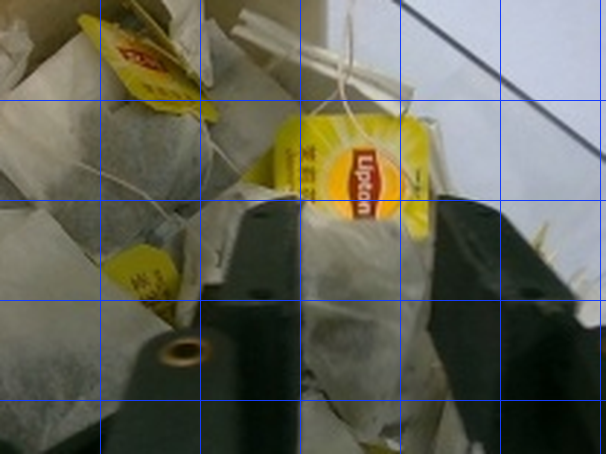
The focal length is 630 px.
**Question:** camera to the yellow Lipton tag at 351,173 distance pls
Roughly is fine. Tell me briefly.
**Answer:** Somewhere near 11 cm.

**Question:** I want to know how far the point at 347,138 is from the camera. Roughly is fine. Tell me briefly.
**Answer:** Maybe 12 cm.

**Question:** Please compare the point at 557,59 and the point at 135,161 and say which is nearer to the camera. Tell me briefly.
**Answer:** Going with the point at 135,161.

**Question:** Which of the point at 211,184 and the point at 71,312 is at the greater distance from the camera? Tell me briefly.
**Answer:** The point at 211,184, by depth.

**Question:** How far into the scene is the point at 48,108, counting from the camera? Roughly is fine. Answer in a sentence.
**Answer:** That's 13 cm.

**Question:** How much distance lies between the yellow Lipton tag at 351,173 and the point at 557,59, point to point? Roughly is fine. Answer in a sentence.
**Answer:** My estimate is 29 cm.

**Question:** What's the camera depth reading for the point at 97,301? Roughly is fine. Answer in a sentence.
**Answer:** Its depth is about 12 cm.

